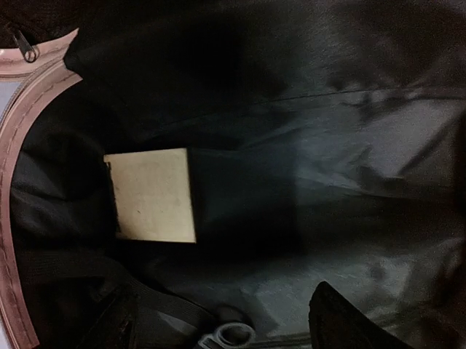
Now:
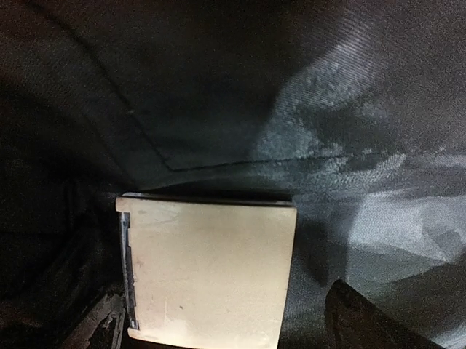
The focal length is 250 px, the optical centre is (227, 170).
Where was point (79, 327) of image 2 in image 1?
on the gripper
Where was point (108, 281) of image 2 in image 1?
on the gripper
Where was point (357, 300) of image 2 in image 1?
on the gripper
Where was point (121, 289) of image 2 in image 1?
on the gripper
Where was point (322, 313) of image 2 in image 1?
on the gripper
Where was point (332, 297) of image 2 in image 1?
on the gripper
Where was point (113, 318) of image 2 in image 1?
on the gripper
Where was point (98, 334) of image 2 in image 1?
on the gripper
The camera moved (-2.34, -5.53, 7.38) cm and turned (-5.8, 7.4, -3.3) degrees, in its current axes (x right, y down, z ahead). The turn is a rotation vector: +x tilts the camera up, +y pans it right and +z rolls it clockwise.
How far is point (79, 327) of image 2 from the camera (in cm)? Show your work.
Same point in image 1: it moves with the camera, so can't triangulate
Depth by eye ≈ 5.9 cm
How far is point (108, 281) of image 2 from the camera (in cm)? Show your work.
Same point in image 1: it moves with the camera, so can't triangulate
Depth by eye ≈ 9.0 cm
